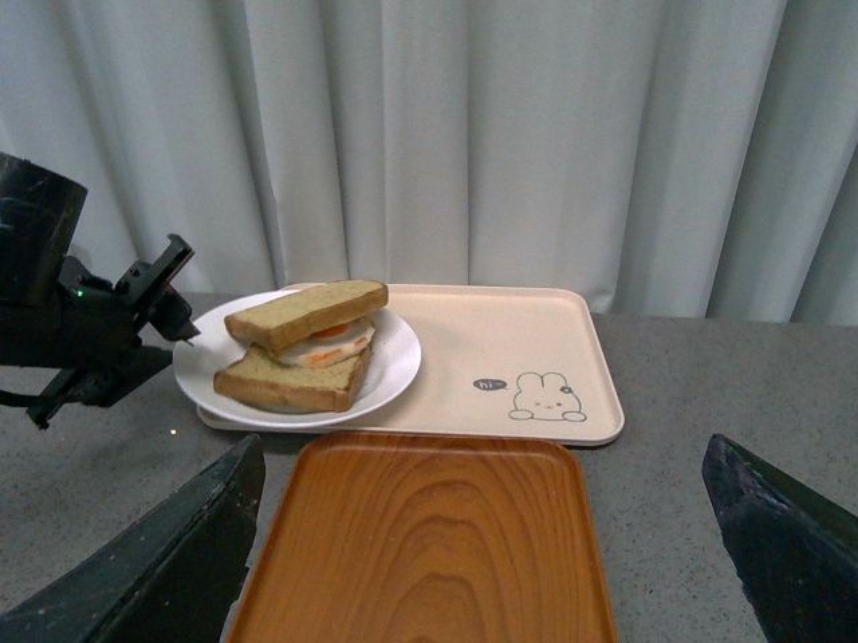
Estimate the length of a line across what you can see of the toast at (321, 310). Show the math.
Real size ≈ 15.5 cm
Edges: (237, 340), (387, 287)
Size in pixels = √((387 - 237)² + (340 - 287)²) = 159 px
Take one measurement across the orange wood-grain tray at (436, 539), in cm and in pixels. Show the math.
Real size ≈ 22.4 cm
Edges: (267, 537), (594, 537)
Size in pixels = 594 - 267 = 327 px
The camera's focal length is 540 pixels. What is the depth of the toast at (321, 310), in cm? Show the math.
Distance = focal length × real size / size in pixels = 540 × 15.5 / 159 = 52.6 cm
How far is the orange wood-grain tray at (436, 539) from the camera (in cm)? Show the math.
Distance = focal length × real size / size in pixels = 540 × 22.4 / 327 = 37.0 cm
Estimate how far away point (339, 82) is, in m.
0.56
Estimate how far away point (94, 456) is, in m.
0.44
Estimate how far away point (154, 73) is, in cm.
55.5
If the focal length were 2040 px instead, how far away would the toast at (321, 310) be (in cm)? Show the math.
Distance = focal length × real size / size in pixels = 2040 × 15.5 / 159 = 198.9 cm
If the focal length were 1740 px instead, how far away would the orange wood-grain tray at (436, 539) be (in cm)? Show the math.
Distance = focal length × real size / size in pixels = 1740 × 22.4 / 327 = 119.2 cm
